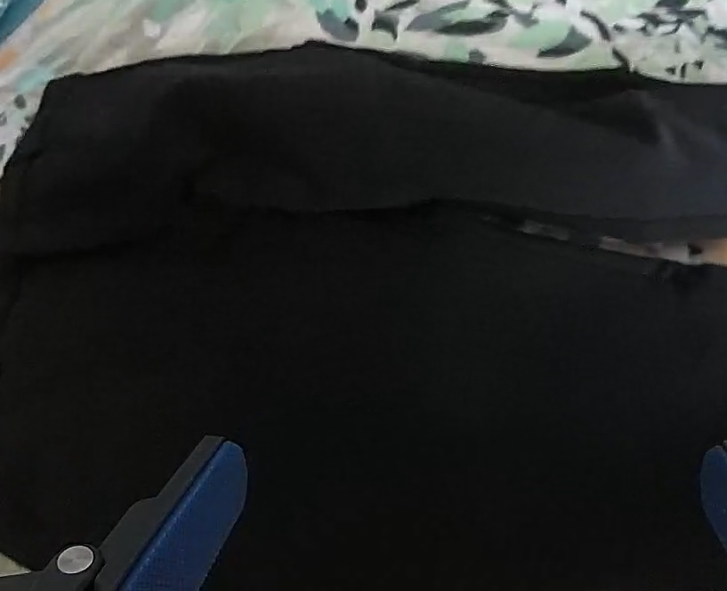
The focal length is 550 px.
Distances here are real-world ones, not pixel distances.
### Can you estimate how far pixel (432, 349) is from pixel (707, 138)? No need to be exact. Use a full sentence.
The real-world distance between pixel (707, 138) and pixel (432, 349) is approximately 19 cm.

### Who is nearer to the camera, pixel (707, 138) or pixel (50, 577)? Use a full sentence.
Between pixel (707, 138) and pixel (50, 577), the one that comes first in depth is pixel (50, 577).

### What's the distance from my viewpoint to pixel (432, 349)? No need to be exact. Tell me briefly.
The distance from the camera to pixel (432, 349) is 26 cm.

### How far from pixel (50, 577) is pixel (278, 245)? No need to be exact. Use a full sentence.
The direct distance between pixel (278, 245) and pixel (50, 577) works out to 23 cm.

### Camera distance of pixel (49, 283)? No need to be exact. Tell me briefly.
Pixel (49, 283) has a depth from the camera of 31 cm.

